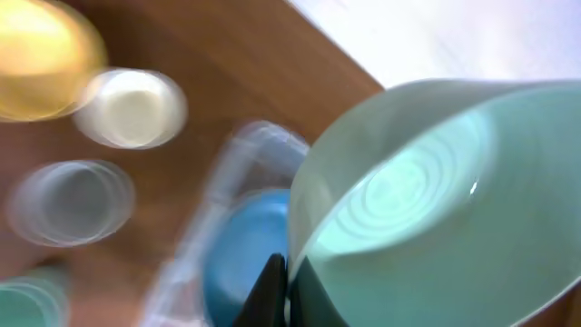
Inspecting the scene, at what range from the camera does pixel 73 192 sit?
0.328m

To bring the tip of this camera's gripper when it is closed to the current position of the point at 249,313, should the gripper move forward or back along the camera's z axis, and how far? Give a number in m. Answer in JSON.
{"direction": "back", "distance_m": 0.036}

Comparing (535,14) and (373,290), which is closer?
(373,290)

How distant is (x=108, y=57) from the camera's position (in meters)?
0.348

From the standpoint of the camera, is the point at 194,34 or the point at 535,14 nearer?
the point at 194,34

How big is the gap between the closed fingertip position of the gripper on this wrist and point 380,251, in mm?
66

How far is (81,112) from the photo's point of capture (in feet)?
1.105

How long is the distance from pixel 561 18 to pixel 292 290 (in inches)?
23.55

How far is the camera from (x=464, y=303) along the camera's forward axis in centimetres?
13.0

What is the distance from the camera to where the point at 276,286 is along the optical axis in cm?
7.0

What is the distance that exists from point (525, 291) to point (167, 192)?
36.3 cm

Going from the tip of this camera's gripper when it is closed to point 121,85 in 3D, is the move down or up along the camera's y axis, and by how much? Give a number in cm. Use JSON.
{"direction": "up", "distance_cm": 11.3}

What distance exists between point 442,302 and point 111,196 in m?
0.361

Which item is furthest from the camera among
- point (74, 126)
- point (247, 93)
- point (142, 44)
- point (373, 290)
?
point (247, 93)

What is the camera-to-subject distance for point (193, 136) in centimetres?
39.0

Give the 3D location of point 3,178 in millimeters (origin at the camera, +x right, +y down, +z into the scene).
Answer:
(-306, 15, 309)

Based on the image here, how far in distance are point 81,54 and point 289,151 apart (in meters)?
0.284

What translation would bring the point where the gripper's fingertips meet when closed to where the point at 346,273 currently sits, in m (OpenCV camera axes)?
(0.026, 0.017, 0.041)

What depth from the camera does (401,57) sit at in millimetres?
482

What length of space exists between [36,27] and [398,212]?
0.407 metres

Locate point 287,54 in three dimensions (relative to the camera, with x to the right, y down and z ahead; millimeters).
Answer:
(-7, -167, 446)

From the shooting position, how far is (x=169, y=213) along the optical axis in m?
0.378

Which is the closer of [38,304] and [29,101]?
[38,304]

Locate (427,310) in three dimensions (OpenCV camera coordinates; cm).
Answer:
(6.1, 6.5, 13.1)

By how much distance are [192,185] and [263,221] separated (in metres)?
0.107

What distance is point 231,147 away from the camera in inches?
16.19

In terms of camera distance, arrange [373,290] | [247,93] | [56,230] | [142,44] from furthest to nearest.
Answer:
[247,93] → [142,44] → [56,230] → [373,290]
